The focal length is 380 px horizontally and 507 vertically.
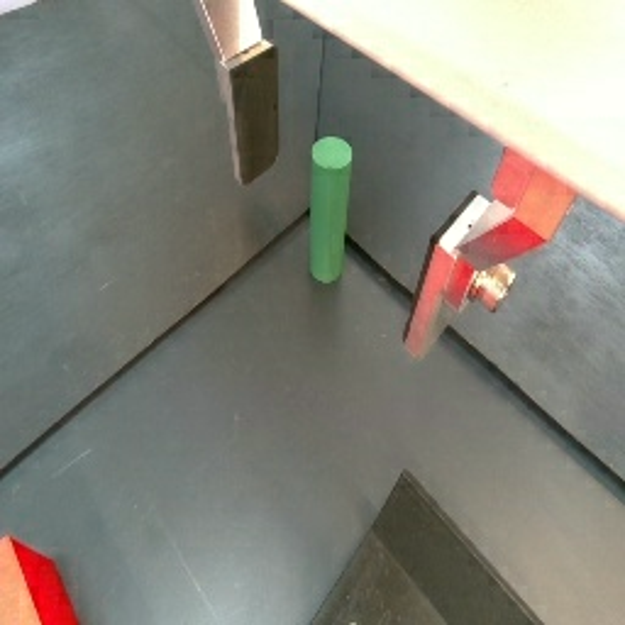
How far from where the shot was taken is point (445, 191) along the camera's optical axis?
33.9 centimetres

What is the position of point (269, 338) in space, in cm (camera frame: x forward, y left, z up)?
(34.0, 3.1, -1.5)

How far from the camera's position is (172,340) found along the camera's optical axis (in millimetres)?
337

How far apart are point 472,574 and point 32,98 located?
0.39 meters

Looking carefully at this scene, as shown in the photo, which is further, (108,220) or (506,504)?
(108,220)

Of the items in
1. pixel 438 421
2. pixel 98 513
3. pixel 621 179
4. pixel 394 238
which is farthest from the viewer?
pixel 394 238

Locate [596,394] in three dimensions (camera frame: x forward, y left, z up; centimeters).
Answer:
(28.1, -21.7, -4.4)

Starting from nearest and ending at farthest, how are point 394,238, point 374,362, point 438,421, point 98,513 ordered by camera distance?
point 98,513, point 438,421, point 374,362, point 394,238

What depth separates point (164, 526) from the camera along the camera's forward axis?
0.873 ft

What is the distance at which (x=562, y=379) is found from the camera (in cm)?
29.1

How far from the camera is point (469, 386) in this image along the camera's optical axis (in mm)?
319

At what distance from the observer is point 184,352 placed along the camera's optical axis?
0.33 metres

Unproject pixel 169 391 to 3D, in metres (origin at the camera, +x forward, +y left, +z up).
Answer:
(0.314, 0.111, -0.047)

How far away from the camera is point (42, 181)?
28.3cm

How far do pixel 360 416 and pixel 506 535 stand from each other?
0.12 metres

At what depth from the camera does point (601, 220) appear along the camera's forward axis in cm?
28.3

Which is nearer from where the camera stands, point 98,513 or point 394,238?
point 98,513

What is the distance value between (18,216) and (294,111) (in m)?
0.25

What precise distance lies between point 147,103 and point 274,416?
0.22 meters

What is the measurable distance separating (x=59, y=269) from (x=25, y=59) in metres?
0.12

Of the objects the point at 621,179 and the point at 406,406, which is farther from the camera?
the point at 406,406

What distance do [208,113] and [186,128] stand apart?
2.4cm

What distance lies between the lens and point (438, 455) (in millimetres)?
292
